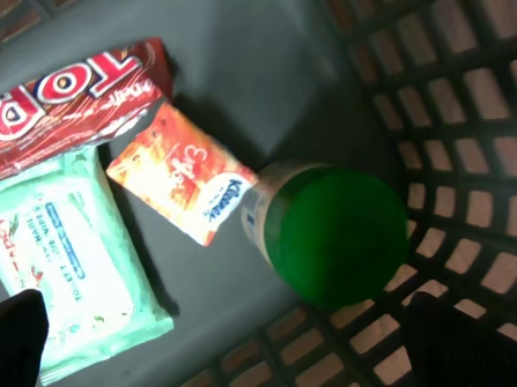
[request] Out of the orange tissue pack at (179, 173) and the green-lidded bottle, which one is the farther away? Answer in JSON.
[reply] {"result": "orange tissue pack"}
[request] Give me the width of the orange tissue pack at (179, 173), please. Report lengths in centimetres. Answer in JSON.
[reply] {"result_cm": 6.9}
[request] How far does the camera sit from the red snack bag (centimetres)? Answer in JSON.
[reply] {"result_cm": 20.1}
[request] At what distance from the camera does the pale green wipes pack at (69, 259) appear (centimetres)? Answer in JSON.
[reply] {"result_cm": 22.0}
